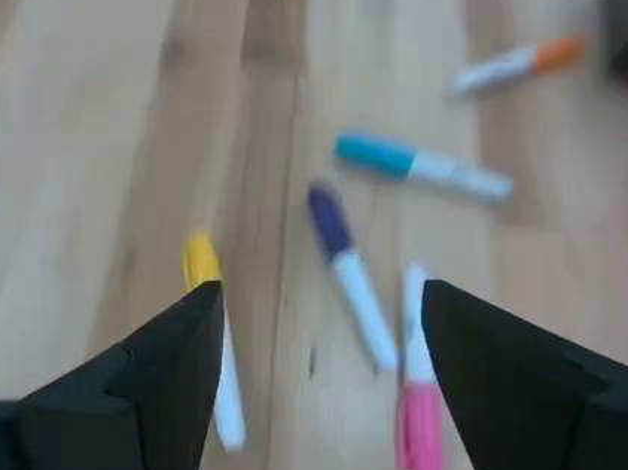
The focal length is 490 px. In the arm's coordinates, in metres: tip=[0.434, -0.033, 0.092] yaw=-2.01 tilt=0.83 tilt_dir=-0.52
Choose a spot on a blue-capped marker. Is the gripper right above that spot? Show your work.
Blue-capped marker: pixel (386, 156)
Spot straight below the gripper: (280, 368)
Offset right in the picture ~ 0.050 m
Offset up in the picture ~ 0.096 m
Picture right, in the arm's axes = (cos(yaw), sin(yaw)) = (cos(-2.01), sin(-2.01)) = (-0.425, -0.905)
Picture up, in the arm's axes = (-sin(yaw), cos(yaw)) = (0.905, -0.425)
Move = offset right * picture right + offset up * picture up = 0.050 * (-0.425, -0.905) + 0.096 * (0.905, -0.425) = (0.066, -0.086) m
Goal = tip + move = (0.434, -0.033) + (0.066, -0.086) = (0.500, -0.119) m
Distance to move = sqrt(0.066**2 + (-0.086)**2) = 0.108 m
Lined up (within 0.02 m)? 0.108 >= 0.02, so no
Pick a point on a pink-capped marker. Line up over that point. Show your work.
Pink-capped marker: pixel (418, 406)
Spot straight below the gripper: (280, 368)
Offset right in the picture ~ 0.054 m
Offset up in the picture ~ -0.016 m
Picture right, in the arm's axes = (cos(yaw), sin(yaw)) = (cos(-2.01), sin(-2.01)) = (-0.425, -0.905)
Picture up, in the arm's axes = (-sin(yaw), cos(yaw)) = (0.905, -0.425)
Move = offset right * picture right + offset up * picture up = 0.054 * (-0.425, -0.905) + (-0.016) * (0.905, -0.425) = (-0.037, -0.042) m
Goal = tip + move = (0.434, -0.033) + (-0.037, -0.042) = (0.397, -0.075) m
Distance to move = sqrt((-0.037)**2 + (-0.042)**2) = 0.056 m
Lined up before the move (within 0.02 m)? 0.056 >= 0.02, so no
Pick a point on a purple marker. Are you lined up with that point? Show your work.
Purple marker: pixel (343, 255)
Spot straight below the gripper: (280, 368)
Offset right in the picture ~ 0.027 m
Offset up in the picture ~ 0.048 m
Picture right, in the arm's axes = (cos(yaw), sin(yaw)) = (cos(-2.01), sin(-2.01)) = (-0.425, -0.905)
Picture up, in the arm's axes = (-sin(yaw), cos(yaw)) = (0.905, -0.425)
Move = offset right * picture right + offset up * picture up = 0.027 * (-0.425, -0.905) + 0.048 * (0.905, -0.425) = (0.032, -0.045) m
Goal = tip + move = (0.434, -0.033) + (0.032, -0.045) = (0.466, -0.078) m
Distance to move = sqrt(0.032**2 + (-0.045)**2) = 0.055 m
Lined up (within 0.02 m)? 0.055 >= 0.02, so no
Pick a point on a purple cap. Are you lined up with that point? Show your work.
Purple cap: pixel (323, 201)
Spot straight below the gripper: (280, 368)
Offset right in the picture ~ 0.020 m
Offset up in the picture ~ 0.075 m
Picture right, in the arm's axes = (cos(yaw), sin(yaw)) = (cos(-2.01), sin(-2.01)) = (-0.425, -0.905)
Picture up, in the arm's axes = (-sin(yaw), cos(yaw)) = (0.905, -0.425)
Move = offset right * picture right + offset up * picture up = 0.020 * (-0.425, -0.905) + 0.075 * (0.905, -0.425) = (0.059, -0.050) m
Goal = tip + move = (0.434, -0.033) + (0.059, -0.050) = (0.493, -0.083) m
Distance to move = sqrt(0.059**2 + (-0.050)**2) = 0.077 m
Lined up (within 0.02 m)? 0.077 >= 0.02, so no
